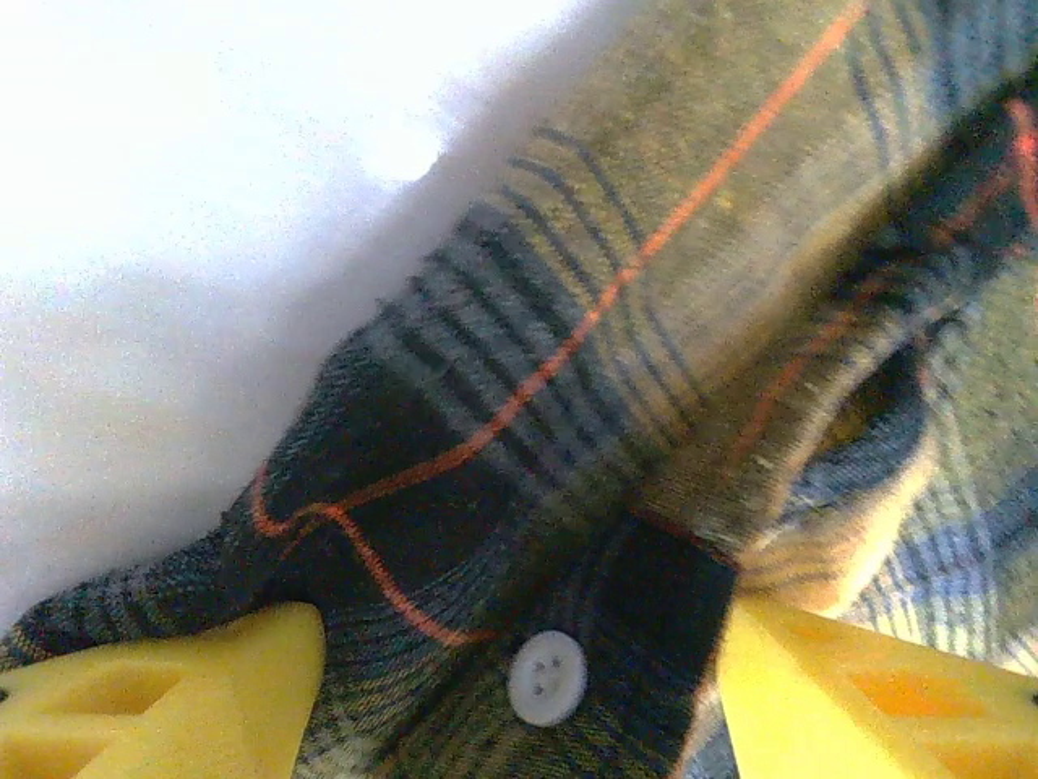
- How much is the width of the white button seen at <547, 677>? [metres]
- 0.010 metres.
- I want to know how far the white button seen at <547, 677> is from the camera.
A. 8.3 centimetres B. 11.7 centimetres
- A
